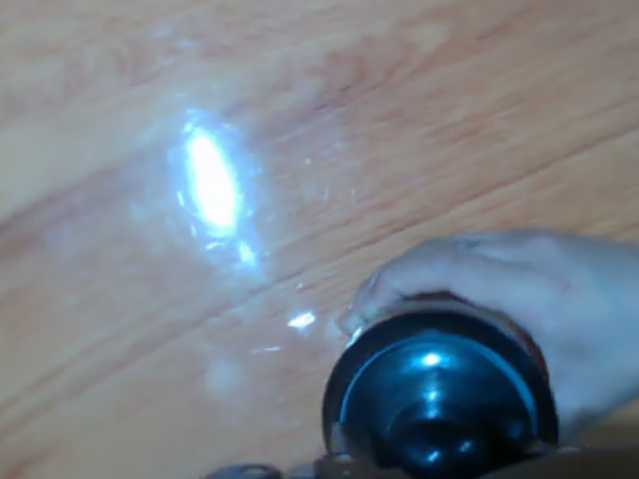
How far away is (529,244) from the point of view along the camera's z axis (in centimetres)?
30.3

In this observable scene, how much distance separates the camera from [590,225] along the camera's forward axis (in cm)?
34.8

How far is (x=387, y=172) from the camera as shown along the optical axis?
35.0 cm

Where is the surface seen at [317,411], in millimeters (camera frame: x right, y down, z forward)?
(-1, 71, 344)

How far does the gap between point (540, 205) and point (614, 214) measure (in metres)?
0.030

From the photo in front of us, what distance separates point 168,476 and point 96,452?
32mm

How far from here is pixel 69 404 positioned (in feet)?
1.133

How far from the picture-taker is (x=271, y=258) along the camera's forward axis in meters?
0.349

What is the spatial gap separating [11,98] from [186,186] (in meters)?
0.085

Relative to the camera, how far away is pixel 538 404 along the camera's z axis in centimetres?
22.6

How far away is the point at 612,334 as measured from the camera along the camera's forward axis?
0.290 m

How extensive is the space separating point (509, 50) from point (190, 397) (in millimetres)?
197

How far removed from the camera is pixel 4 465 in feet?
1.128

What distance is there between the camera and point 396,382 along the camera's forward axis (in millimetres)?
228

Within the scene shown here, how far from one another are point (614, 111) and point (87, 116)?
22.0 centimetres

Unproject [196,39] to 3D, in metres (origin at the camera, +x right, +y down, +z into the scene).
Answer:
(-0.053, -0.085, 0.354)

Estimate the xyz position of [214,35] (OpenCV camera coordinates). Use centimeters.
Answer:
(-4.5, -8.7, 35.4)

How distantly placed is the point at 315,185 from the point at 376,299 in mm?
75
